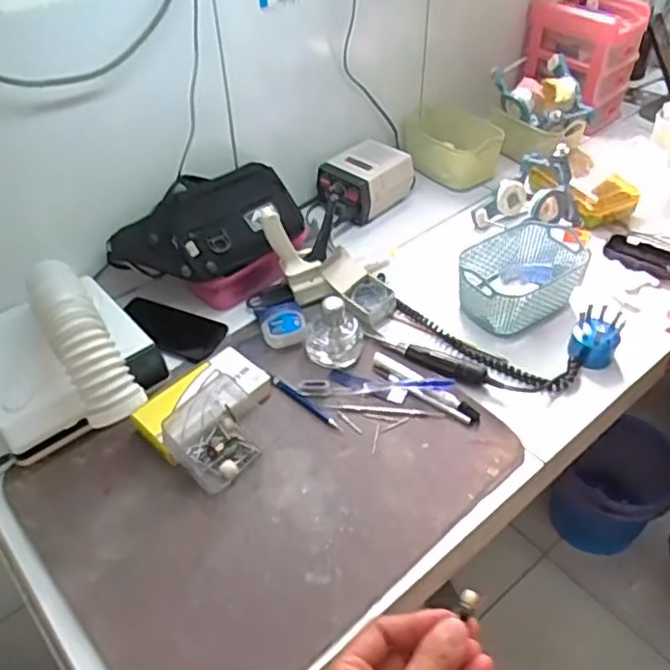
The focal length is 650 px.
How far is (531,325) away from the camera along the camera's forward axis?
2.897 ft

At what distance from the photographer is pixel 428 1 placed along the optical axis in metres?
1.09

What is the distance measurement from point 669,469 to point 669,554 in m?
0.21

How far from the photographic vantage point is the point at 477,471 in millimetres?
735

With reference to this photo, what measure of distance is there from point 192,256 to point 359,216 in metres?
0.32

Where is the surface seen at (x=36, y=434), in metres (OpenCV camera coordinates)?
(-0.330, 0.110, 0.717)

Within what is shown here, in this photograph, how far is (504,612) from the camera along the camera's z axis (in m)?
1.41

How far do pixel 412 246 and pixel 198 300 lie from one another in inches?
14.57

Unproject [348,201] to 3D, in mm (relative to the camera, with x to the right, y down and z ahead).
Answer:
(21, -216, 1050)

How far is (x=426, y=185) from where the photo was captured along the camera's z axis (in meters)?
1.16

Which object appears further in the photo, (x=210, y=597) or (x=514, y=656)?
(x=514, y=656)

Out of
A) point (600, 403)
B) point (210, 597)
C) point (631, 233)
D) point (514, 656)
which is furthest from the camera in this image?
point (514, 656)

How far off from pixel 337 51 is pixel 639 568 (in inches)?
49.27

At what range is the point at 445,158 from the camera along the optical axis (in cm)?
113.1

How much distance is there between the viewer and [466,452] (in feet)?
2.47

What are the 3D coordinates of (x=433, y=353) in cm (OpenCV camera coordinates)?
(12.9, 2.5, 84.5)

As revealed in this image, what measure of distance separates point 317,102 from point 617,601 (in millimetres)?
1207

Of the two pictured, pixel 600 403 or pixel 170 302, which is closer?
pixel 600 403

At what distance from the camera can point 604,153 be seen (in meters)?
1.20

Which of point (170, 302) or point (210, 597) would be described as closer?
point (210, 597)

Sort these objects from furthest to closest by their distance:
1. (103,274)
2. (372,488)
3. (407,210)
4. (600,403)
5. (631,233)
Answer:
(407,210), (631,233), (103,274), (600,403), (372,488)

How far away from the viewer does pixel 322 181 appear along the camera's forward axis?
1.07m

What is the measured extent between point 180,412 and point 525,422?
1.338 feet
